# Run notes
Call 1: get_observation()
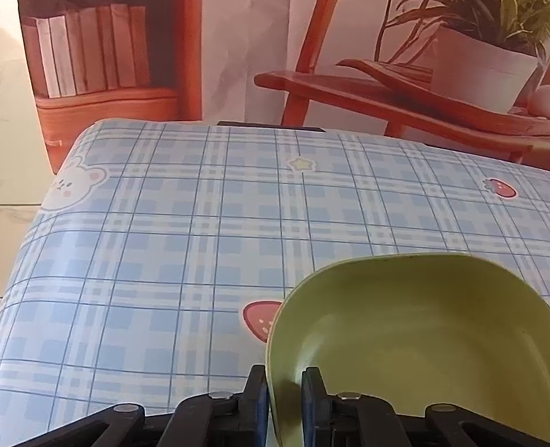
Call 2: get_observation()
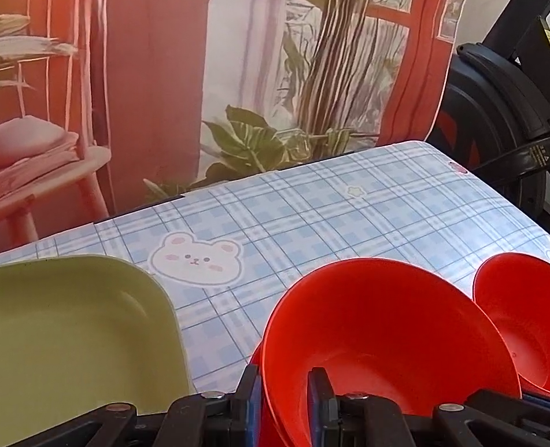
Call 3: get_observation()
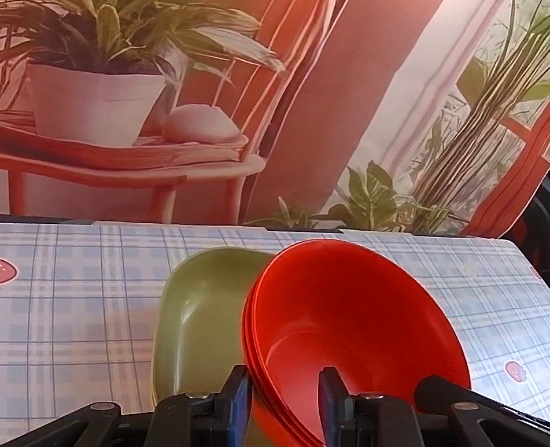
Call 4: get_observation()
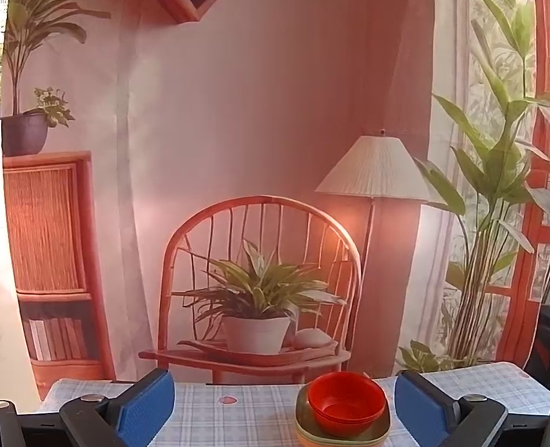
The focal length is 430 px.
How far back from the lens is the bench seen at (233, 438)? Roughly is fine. Roughly 597 millimeters from the viewpoint.
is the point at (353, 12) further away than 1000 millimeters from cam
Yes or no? no
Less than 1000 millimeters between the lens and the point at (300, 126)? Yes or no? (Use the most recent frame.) yes
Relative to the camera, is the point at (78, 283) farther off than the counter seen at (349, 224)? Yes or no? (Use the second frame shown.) no
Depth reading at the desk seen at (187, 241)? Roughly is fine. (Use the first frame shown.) Its depth is about 236 millimeters.
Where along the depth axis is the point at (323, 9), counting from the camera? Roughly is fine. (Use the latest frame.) The depth is 744 millimeters.
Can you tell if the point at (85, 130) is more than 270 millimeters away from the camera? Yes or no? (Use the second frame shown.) yes
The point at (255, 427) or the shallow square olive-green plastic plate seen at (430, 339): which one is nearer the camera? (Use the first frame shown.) The point at (255, 427).
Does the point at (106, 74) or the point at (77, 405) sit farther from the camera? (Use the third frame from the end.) The point at (106, 74) lies farther out.
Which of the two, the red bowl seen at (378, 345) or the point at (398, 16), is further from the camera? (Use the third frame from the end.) The point at (398, 16), I'd say.
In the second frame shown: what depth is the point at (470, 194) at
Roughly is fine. It's about 419 millimeters away.
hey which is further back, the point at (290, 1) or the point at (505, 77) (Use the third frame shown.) Looks like the point at (505, 77).
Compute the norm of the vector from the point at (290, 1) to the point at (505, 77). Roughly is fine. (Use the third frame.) Around 327 millimeters.
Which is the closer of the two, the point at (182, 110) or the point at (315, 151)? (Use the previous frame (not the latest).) Pretty sure it's the point at (182, 110).
